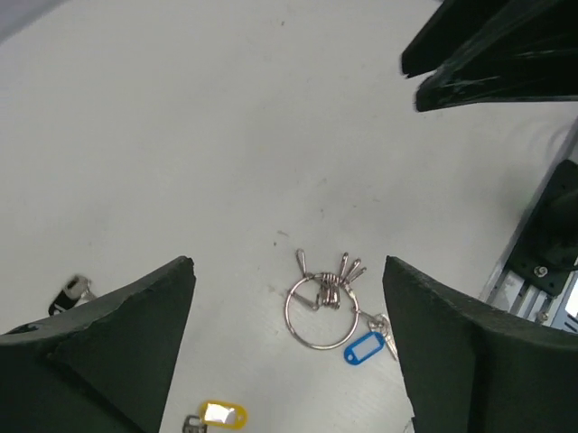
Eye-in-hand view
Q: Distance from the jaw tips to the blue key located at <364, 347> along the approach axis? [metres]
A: For the fingertips to be even with the blue key located at <364, 347>, the arm must advance 0.061 metres.
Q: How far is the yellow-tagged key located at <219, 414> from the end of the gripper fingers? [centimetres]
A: Measured from the fingertips, the yellow-tagged key located at <219, 414> is 28.2 centimetres away.
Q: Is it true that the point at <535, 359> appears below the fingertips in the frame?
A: Yes.
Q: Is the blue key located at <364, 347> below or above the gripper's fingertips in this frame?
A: The blue key located at <364, 347> appears below the gripper's fingertips in the frame.
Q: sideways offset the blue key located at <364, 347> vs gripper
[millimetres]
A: I need to move sideways to line up with the blue key located at <364, 347>, and the move is 82 millimetres right.
